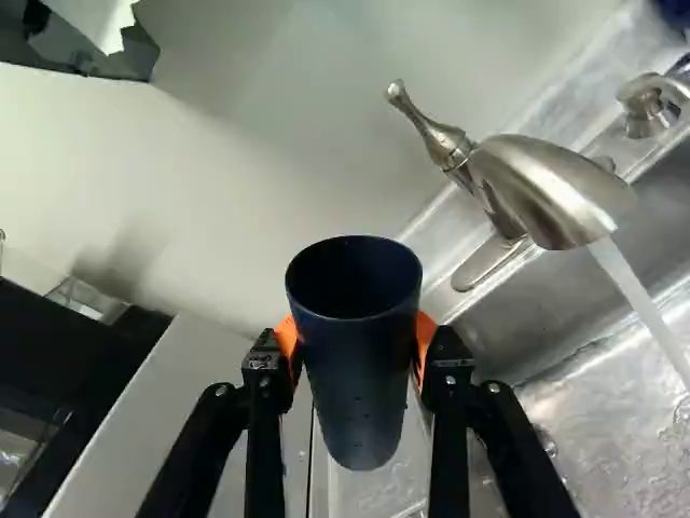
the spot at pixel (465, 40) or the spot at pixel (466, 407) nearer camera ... spot at pixel (466, 407)
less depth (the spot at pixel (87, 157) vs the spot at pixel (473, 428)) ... spot at pixel (473, 428)
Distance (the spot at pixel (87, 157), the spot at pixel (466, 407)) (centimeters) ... 57.7
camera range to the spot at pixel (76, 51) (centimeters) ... 21.6
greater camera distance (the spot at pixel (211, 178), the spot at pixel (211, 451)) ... spot at pixel (211, 178)
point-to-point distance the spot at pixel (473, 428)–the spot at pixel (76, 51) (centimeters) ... 41.8
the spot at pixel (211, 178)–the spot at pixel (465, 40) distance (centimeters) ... 41.7
